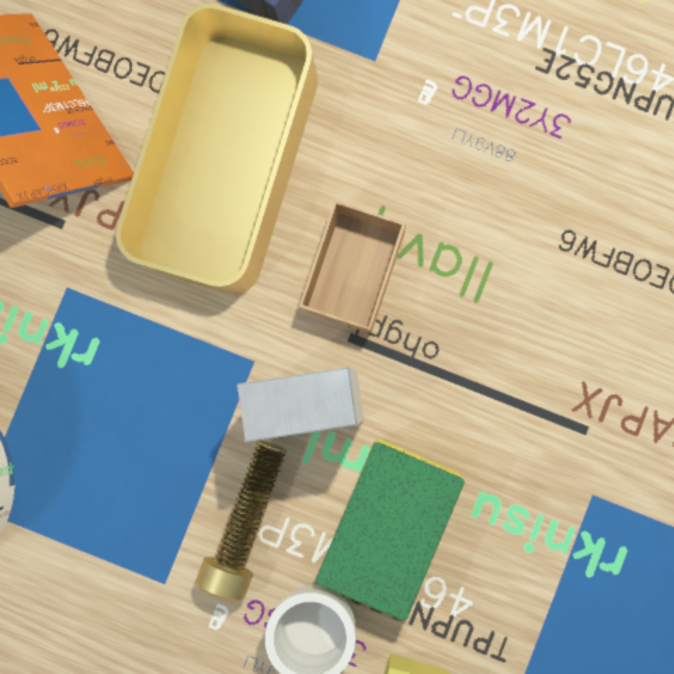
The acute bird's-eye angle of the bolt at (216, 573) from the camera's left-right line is 70°.
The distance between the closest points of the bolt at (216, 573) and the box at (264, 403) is 0.005 m.
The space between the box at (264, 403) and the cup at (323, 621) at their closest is 0.091 m.
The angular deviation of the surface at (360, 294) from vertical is 90°.
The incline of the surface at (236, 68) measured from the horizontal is 0°.
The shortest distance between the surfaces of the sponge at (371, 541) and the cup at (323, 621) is 0.004 m.
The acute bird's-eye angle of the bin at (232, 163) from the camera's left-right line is 73°.
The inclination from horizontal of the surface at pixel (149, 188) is 90°.
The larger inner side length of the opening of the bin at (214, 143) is 0.152 m.
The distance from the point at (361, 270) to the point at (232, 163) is 0.104 m.
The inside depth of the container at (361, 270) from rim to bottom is 0.032 m.
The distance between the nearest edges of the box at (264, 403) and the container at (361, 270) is 0.025 m.
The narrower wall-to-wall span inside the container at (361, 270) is 0.041 m.
